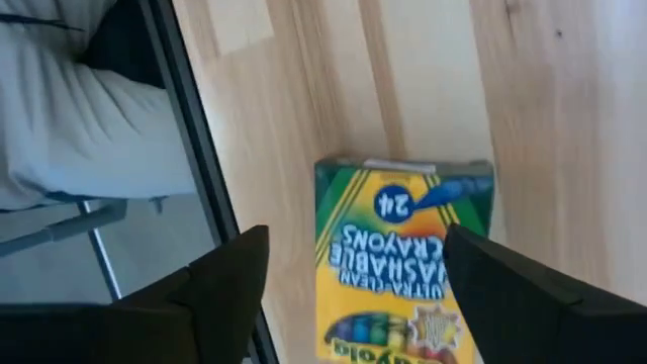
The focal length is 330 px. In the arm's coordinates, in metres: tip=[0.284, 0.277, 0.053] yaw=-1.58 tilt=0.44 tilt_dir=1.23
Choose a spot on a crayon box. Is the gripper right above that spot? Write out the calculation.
Crayon box: pixel (399, 257)
Spot straight below the gripper: (377, 220)
Error right in the image ≈ 0.009 m
Error up in the image ≈ -0.014 m
Image right, in the arm's axes = (cos(yaw), sin(yaw)) = (cos(-1.58), sin(-1.58)) = (-0.009, -1.000)
Image up, in the arm's axes = (-sin(yaw), cos(yaw)) = (1.000, -0.009)
Move = error right · image right + error up · image up = 0.009 · (-0.009, -1.000) + (-0.014) · (1.000, -0.009) = (-0.014, -0.009) m
New position = tip + move = (0.284, 0.277) + (-0.014, -0.009) = (0.270, 0.268) m
Distance to move = √((-0.014)² + (-0.009)²) = 0.017 m
Lined up (within 0.02 m)? 0.017 < 0.02, so yes
